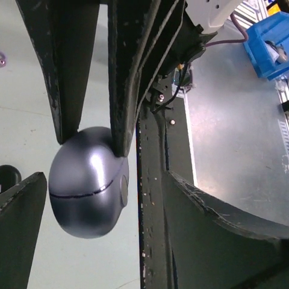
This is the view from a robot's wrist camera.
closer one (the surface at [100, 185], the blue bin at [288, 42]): The surface at [100, 185].
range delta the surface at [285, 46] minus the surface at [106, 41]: 40.6 cm.
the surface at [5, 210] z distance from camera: 8.3 cm.
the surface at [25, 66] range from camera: 40.1 cm.
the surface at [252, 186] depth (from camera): 61.1 cm.
